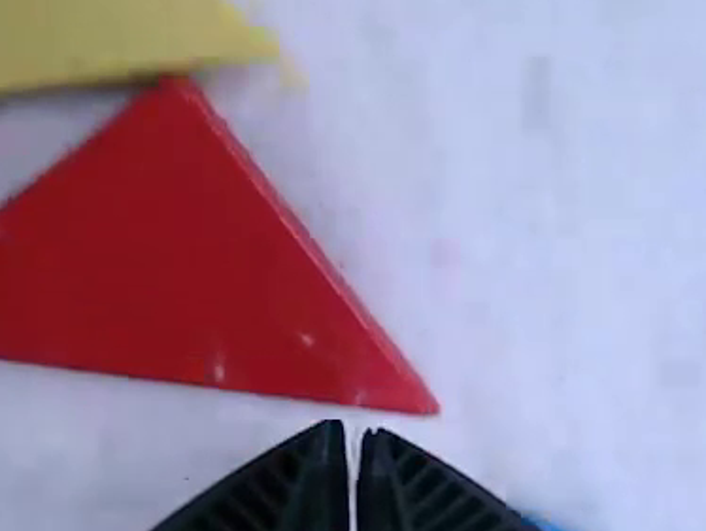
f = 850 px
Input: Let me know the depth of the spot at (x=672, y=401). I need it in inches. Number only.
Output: 6
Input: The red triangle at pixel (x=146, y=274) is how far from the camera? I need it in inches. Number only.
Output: 5
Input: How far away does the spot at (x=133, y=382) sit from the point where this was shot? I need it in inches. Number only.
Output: 6
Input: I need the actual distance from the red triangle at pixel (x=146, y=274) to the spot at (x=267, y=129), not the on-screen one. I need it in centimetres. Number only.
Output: 3
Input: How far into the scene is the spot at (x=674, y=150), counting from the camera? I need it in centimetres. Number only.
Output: 13
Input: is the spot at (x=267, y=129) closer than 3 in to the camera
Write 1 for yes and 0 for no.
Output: 0
